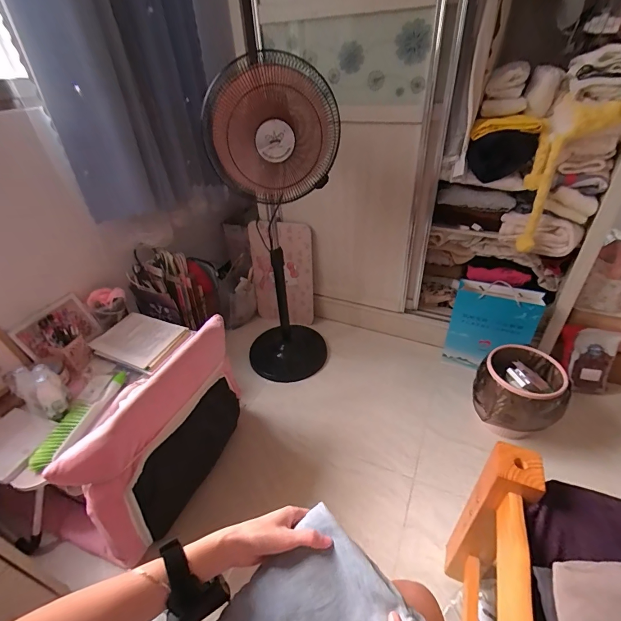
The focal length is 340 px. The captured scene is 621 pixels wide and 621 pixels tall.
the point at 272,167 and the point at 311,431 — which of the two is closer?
the point at 272,167

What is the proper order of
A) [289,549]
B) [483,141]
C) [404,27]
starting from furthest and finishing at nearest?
1. [483,141]
2. [404,27]
3. [289,549]

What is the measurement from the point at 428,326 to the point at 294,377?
23.12 inches

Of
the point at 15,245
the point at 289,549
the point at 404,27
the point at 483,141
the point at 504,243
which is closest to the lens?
the point at 289,549

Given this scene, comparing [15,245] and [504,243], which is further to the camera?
[15,245]

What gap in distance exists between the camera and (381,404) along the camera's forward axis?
1.239 meters

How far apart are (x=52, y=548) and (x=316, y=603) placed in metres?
0.957

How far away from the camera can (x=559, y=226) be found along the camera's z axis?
107.3cm

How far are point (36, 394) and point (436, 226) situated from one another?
1.356m

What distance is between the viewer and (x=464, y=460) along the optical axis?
105.5 cm

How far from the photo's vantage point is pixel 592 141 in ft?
3.100

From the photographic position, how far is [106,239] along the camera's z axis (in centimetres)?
135.8

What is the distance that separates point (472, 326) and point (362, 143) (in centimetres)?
73.6

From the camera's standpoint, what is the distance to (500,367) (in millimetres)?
1091

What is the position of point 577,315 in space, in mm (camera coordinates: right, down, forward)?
(943, 18, 1214)

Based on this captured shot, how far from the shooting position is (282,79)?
31.51 inches

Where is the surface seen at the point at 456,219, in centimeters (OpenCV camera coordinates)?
(52.2, -32.4, 122.7)

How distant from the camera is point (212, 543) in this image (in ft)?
1.287

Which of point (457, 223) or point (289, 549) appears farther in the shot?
point (457, 223)

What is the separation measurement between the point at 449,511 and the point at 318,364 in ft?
2.167

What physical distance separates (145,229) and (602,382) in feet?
5.689

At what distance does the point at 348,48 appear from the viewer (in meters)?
1.014

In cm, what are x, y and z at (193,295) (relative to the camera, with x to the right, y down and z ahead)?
(-50.1, -6.5, 147.3)
